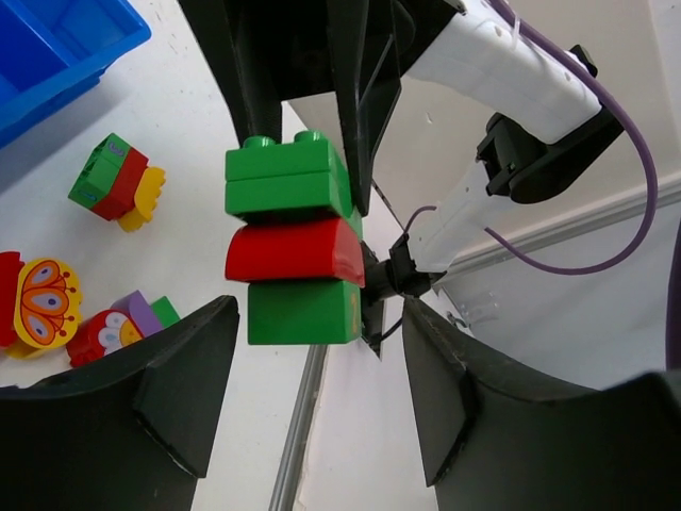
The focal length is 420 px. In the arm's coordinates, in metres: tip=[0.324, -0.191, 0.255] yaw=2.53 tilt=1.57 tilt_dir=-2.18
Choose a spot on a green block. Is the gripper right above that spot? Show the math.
Green block: pixel (301, 311)
Spot straight below the gripper: (317, 306)
Gap right in the image: about -0.019 m
Gap up in the image: about -0.015 m
Image right, in the arm's axes = (cos(yaw), sin(yaw)) = (cos(2.53), sin(2.53)) = (-0.819, 0.574)
Image up, in the arm's axes = (-sin(yaw), cos(yaw)) = (-0.574, -0.819)
Move = gap right * image right + gap up * image up = -0.019 * (-0.819, 0.574) + (-0.015) * (-0.574, -0.819) = (0.024, 0.001) m
Goal = tip + move = (0.324, -0.191) + (0.024, 0.001) = (0.348, -0.190) m
Length of the move = sqrt(0.024^2 + 0.001^2) = 0.024 m
Lined up (within 0.02 m)? 0.024 >= 0.02, so no
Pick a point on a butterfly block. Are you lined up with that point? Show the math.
Butterfly block: pixel (110, 330)
Spot straight below the gripper: (317, 306)
Gap right in the image: about 0.019 m, after correcting for the viewing angle (in raw pixels, the point is left of the landing spot)
Gap up in the image: about 0.071 m, after correcting for the viewing angle (in raw pixels, the point is below the landing spot)
Image right, in the arm's axes = (cos(yaw), sin(yaw)) = (cos(2.53), sin(2.53)) = (-0.819, 0.574)
Image up, in the arm's axes = (-sin(yaw), cos(yaw)) = (-0.574, -0.819)
Move = gap right * image right + gap up * image up = 0.019 * (-0.819, 0.574) + 0.071 * (-0.574, -0.819) = (-0.056, -0.047) m
Goal = tip + move = (0.324, -0.191) + (-0.056, -0.047) = (0.268, -0.238) m
Length of the move = sqrt((-0.056)^2 + (-0.047)^2) = 0.073 m
Lined up (within 0.02 m)? 0.073 >= 0.02, so no
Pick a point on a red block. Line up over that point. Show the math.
Red block: pixel (320, 249)
Spot straight below the gripper: (317, 306)
Gap right in the image: about -0.031 m
Gap up in the image: about -0.008 m, after correcting for the viewing angle (in raw pixels, the point is above the landing spot)
Image right, in the arm's axes = (cos(yaw), sin(yaw)) = (cos(2.53), sin(2.53)) = (-0.819, 0.574)
Image up, in the arm's axes = (-sin(yaw), cos(yaw)) = (-0.574, -0.819)
Move = gap right * image right + gap up * image up = -0.031 * (-0.819, 0.574) + (-0.008) * (-0.574, -0.819) = (0.030, -0.011) m
Goal = tip + move = (0.324, -0.191) + (0.030, -0.011) = (0.354, -0.202) m
Length of the move = sqrt(0.030^2 + (-0.011)^2) = 0.032 m
Lined up before the move (within 0.02 m)? 0.032 >= 0.02, so no
